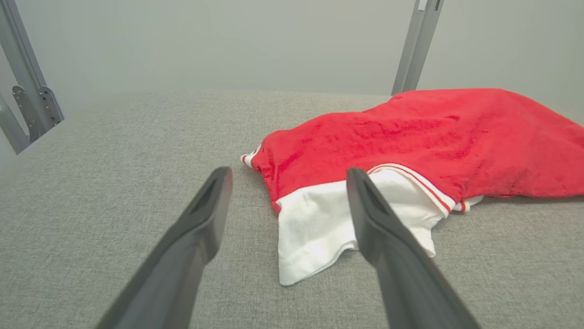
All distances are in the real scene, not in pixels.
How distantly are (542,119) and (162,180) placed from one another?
40.7 cm

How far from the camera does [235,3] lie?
664mm

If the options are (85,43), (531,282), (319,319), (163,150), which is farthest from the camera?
(85,43)

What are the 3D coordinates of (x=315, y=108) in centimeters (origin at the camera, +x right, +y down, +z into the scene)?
(3.4, -8.1, 41.0)

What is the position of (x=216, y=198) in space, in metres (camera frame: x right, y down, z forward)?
(-0.023, 0.011, 0.088)

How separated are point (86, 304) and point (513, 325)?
27.8cm

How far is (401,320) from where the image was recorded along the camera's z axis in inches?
2.50

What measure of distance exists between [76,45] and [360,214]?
2.952 feet

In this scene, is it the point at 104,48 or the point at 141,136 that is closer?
the point at 141,136

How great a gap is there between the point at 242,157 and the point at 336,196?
106 mm

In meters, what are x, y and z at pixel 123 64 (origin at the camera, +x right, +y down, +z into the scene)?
(-0.452, -0.268, 0.730)

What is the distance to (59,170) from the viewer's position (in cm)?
27.8

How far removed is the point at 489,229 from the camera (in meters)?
0.240

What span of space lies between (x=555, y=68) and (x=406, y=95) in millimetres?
779

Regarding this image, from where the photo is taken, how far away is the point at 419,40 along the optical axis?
741 mm

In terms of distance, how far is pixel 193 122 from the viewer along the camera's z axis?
1.174 ft

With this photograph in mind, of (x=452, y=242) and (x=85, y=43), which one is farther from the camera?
(x=85, y=43)

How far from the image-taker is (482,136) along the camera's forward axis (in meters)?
0.279

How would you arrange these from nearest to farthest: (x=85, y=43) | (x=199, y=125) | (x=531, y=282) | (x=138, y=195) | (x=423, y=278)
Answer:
1. (x=423, y=278)
2. (x=531, y=282)
3. (x=138, y=195)
4. (x=199, y=125)
5. (x=85, y=43)

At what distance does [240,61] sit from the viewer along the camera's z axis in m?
0.746

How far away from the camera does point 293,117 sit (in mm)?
378

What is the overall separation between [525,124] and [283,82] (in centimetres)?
58.9

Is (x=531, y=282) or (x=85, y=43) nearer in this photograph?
(x=531, y=282)
